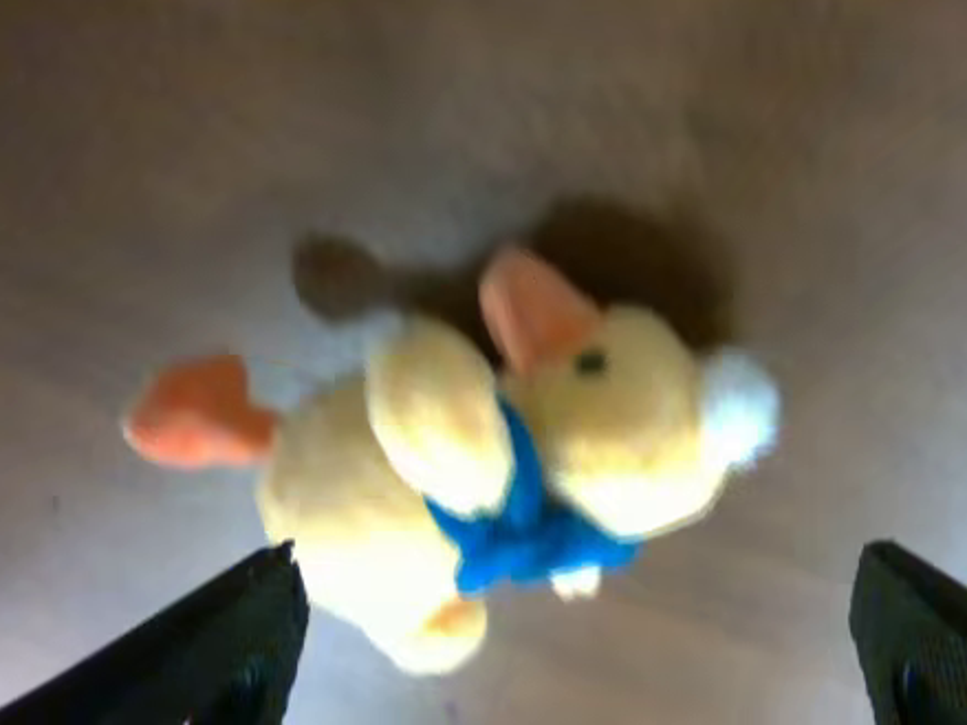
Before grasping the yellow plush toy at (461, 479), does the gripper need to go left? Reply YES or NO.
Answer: YES.
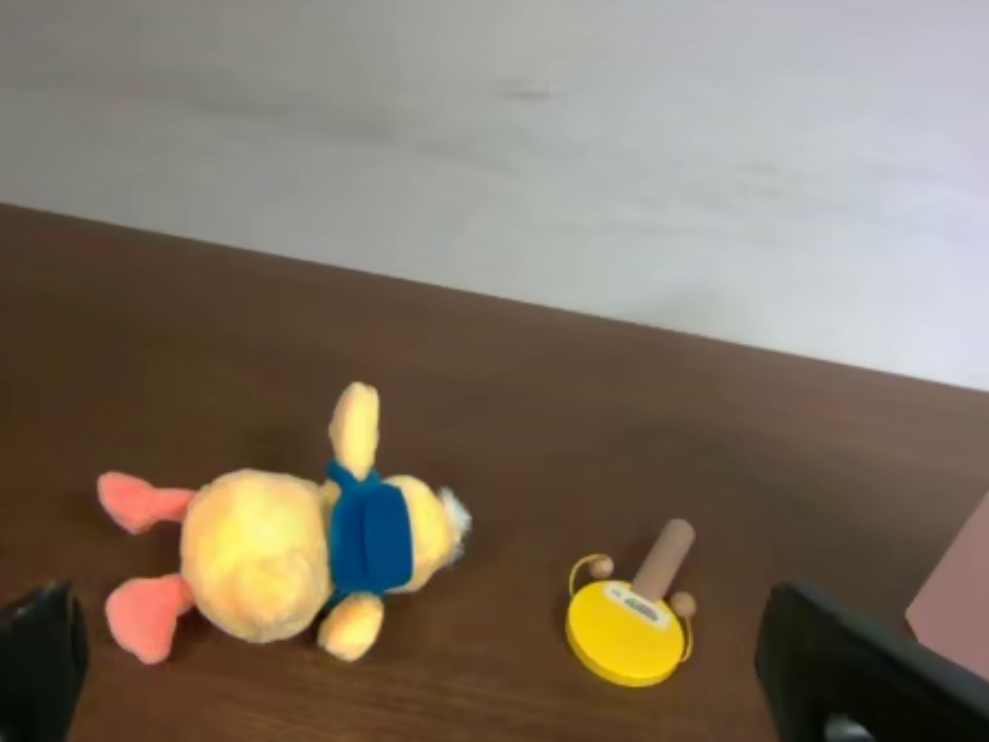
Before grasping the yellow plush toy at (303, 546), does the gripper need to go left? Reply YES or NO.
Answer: YES.
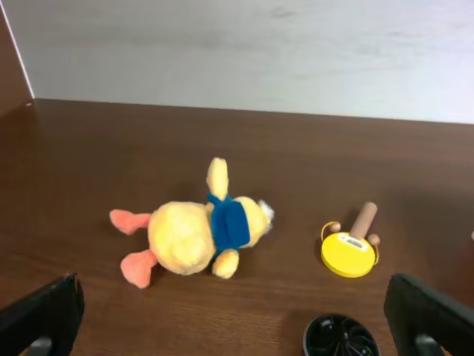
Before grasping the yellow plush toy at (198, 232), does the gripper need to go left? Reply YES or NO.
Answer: YES.
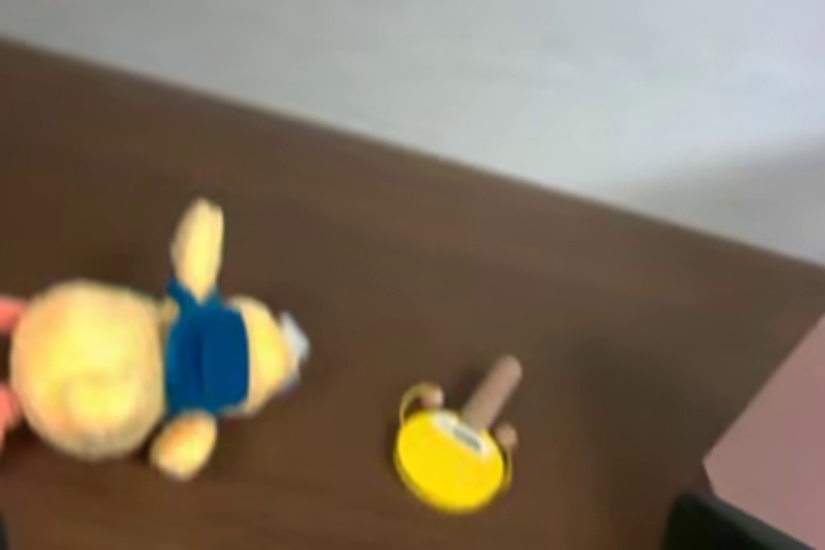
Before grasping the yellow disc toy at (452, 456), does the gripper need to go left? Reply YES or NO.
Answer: NO.
